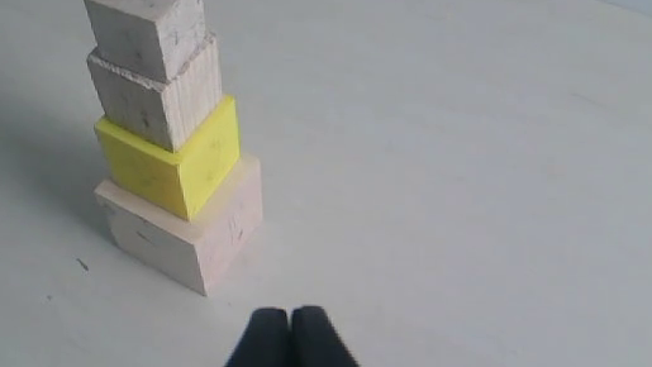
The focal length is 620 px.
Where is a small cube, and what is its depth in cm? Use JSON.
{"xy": [144, 8], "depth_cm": 28.8}
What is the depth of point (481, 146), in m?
0.528
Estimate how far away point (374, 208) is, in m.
0.495
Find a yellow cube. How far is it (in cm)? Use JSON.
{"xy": [177, 180], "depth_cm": 35.9}
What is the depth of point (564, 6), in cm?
62.6
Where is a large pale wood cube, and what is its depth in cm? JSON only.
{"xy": [163, 113], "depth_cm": 32.3}
